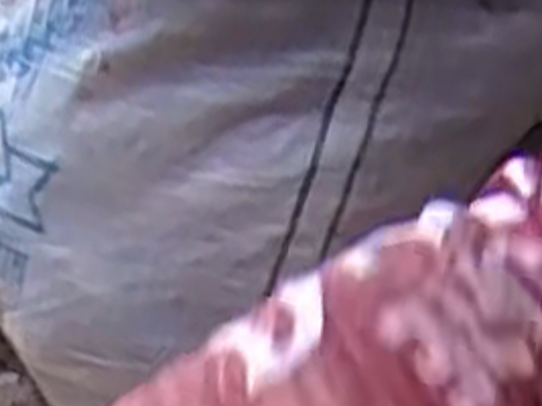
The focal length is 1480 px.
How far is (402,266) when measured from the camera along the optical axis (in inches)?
13.13

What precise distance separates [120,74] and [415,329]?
0.50 metres

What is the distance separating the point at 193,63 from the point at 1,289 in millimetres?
185

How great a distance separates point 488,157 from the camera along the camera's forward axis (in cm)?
87.3

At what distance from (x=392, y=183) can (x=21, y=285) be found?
0.716ft

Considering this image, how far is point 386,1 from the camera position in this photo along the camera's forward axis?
2.660ft

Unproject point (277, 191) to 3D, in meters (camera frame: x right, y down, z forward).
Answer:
(0.003, -0.006, 0.802)

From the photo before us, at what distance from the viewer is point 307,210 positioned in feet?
2.65

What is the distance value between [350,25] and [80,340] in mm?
229

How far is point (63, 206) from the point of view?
820 mm

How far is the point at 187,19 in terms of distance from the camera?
788 millimetres

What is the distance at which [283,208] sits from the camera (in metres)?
0.81

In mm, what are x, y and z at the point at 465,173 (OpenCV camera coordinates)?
(115, -17, 868)

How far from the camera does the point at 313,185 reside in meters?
0.80

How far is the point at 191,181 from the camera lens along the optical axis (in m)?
0.80

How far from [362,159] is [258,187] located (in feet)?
0.20

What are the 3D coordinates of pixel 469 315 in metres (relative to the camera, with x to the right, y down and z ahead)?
(0.043, 0.025, 0.322)

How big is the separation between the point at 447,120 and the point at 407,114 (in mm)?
32
